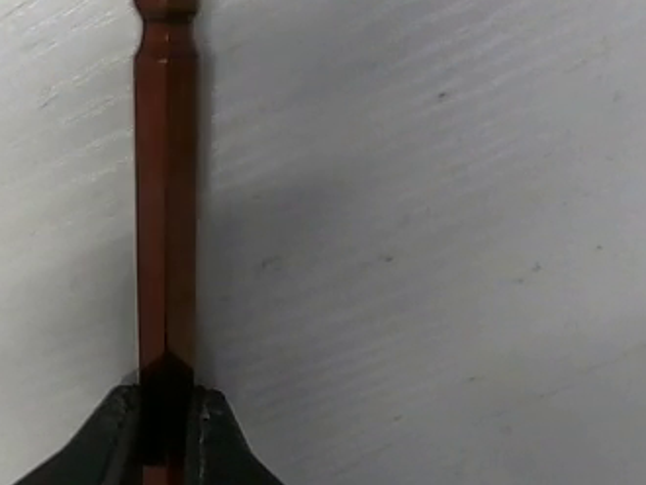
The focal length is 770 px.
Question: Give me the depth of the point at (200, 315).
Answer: Depth: 5.4 inches.

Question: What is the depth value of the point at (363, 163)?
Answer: Roughly 5.1 inches.

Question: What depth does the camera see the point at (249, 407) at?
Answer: 5.7 inches.

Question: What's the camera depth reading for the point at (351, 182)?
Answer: About 5.1 inches.

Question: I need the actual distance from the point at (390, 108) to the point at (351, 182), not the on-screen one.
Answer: About 0.5 inches.

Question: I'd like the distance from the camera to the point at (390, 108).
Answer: It's about 5.0 inches away.

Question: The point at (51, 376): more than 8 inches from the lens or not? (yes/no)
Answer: No

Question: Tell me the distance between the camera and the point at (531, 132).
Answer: Depth: 5.2 inches.

